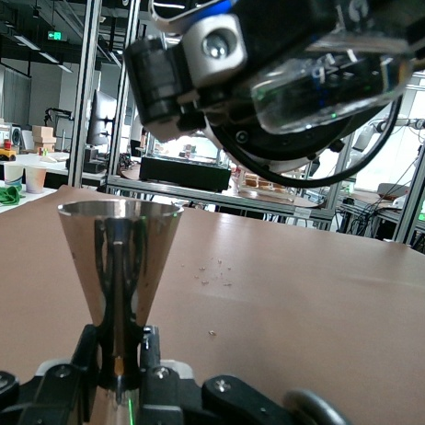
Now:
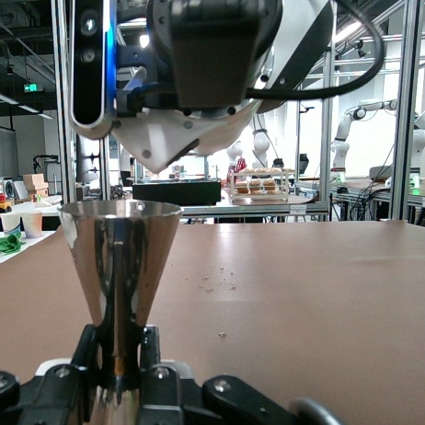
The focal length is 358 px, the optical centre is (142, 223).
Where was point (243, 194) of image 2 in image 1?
[250, 187]
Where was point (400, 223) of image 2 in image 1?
[403, 247]
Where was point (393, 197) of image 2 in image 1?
[401, 219]
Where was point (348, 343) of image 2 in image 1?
[337, 366]
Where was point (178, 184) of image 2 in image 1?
[188, 165]
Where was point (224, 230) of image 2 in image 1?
[226, 221]
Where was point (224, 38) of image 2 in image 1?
moved
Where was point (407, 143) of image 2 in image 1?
out of view
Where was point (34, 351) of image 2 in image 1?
[18, 316]
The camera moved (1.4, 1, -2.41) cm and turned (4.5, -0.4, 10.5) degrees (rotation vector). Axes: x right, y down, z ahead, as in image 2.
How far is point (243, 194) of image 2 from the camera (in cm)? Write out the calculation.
Match in image 1: (250, 187)
Lens distortion: small
With the camera's turn undone = (250, 187) rotated by (-4.5, 0.4, -10.5) degrees = (246, 196)
Parallax in x = 246 - 243 = 3 px, too small to triangulate
Depth by eye ≈ 216.7 cm
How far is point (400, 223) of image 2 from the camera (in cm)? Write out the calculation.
Match in image 1: (403, 247)
Lens distortion: small
With the camera's turn undone = (403, 247) rotated by (-4.5, 0.4, -10.5) degrees = (410, 227)
Parallax in x = 410 - 400 = 10 px
Pixels from centre = 410 - 142 = 268 px
Depth = (focal length · move right - pixels from centre · move ahead) / parallax = (358 · 1.4 - 268 · (-2.41)) / 10 = (501.2 - (-645.88)) / 10 = 1147.08 / 10 = 114.7 cm
